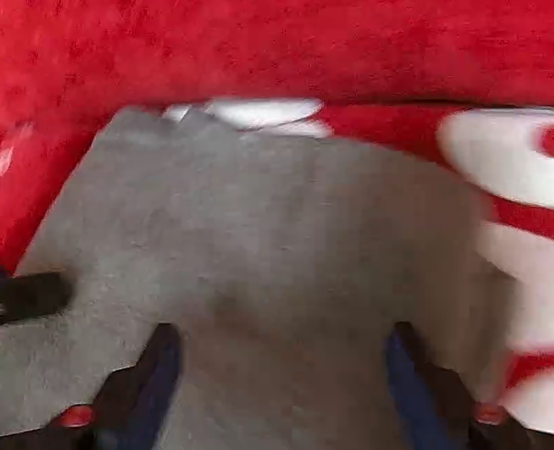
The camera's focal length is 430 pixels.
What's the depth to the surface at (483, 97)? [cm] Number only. 17.4
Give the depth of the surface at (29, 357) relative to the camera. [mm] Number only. 171
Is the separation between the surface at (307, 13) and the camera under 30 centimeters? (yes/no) yes
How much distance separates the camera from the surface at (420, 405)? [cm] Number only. 8.8
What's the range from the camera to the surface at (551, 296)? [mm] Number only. 149
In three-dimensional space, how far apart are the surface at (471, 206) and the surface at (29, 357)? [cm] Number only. 21.2
